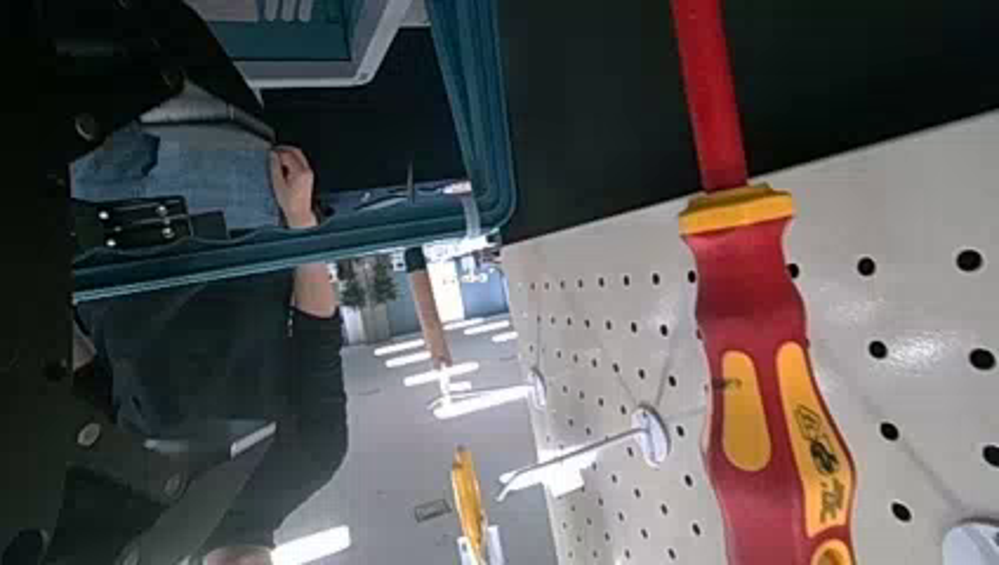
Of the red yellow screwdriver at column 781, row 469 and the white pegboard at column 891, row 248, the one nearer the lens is the red yellow screwdriver.
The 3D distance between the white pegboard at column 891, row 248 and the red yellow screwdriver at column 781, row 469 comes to 102 millimetres.
